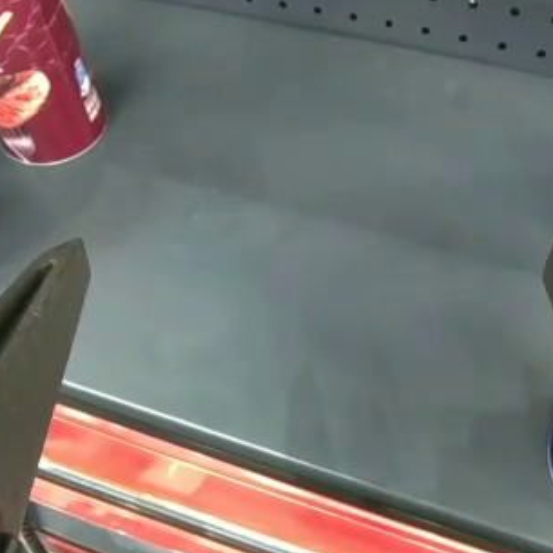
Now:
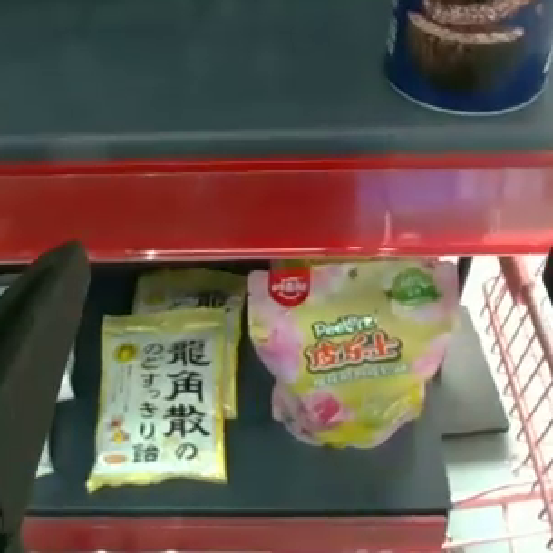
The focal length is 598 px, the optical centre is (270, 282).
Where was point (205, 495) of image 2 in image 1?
hidden
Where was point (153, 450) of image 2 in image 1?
hidden
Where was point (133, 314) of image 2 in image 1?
hidden
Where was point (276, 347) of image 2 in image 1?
hidden
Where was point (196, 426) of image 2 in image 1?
hidden
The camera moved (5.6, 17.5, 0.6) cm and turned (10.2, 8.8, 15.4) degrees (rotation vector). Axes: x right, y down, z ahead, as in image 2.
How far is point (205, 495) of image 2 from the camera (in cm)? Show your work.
Same point in image 1: hidden, so can't triangulate
Depth ≈ 56.2 cm
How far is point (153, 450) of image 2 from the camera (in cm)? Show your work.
Same point in image 1: hidden, so can't triangulate
Depth ≈ 57.0 cm
